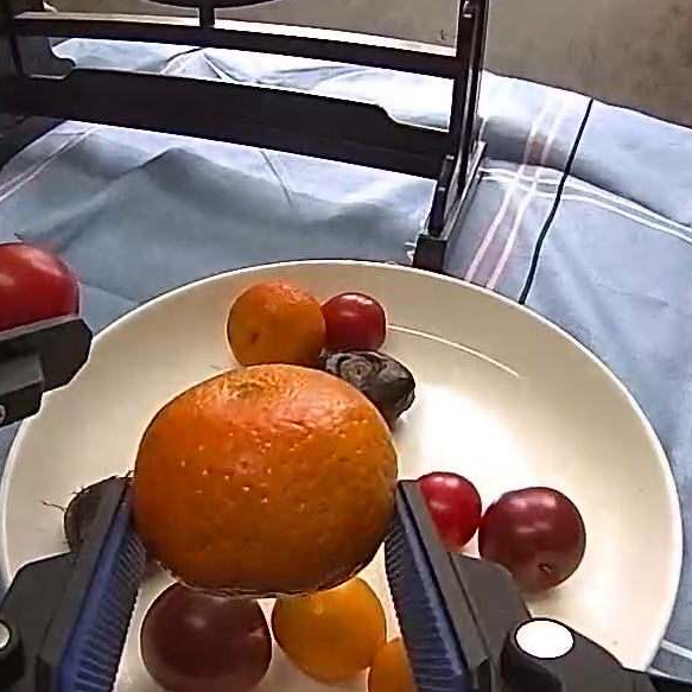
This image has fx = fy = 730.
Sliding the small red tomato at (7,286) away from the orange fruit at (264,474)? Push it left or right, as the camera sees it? Left
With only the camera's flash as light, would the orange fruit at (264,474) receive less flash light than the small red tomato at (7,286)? No
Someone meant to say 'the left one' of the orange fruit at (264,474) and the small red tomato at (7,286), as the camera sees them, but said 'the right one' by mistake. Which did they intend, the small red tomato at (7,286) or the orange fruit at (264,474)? The small red tomato
